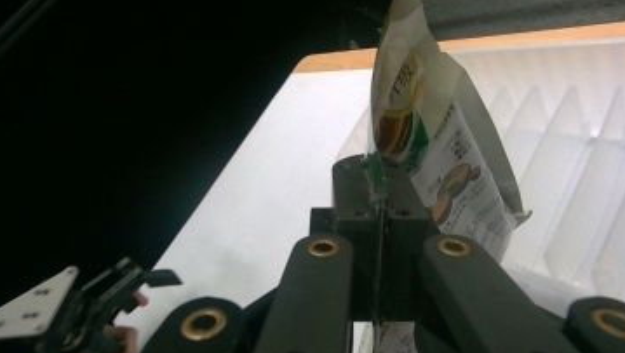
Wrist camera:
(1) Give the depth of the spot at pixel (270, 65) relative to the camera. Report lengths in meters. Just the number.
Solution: 1.238
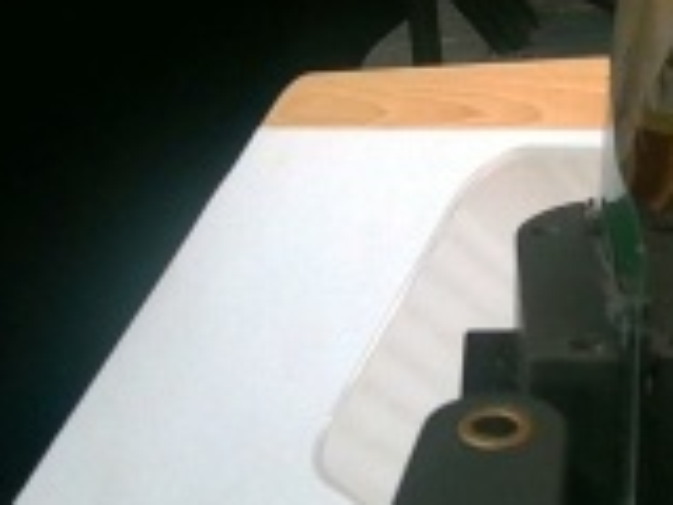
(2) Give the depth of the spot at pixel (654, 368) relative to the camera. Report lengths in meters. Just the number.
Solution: 0.077
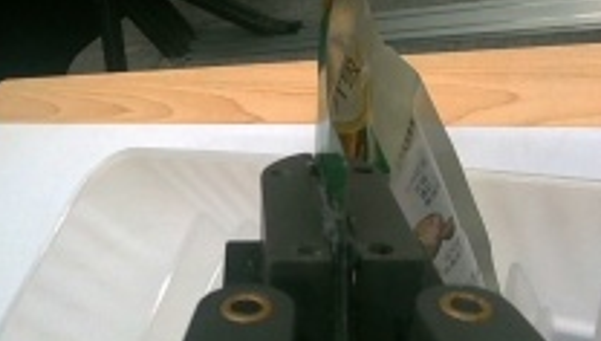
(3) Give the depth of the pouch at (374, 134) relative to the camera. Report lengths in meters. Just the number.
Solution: 0.126
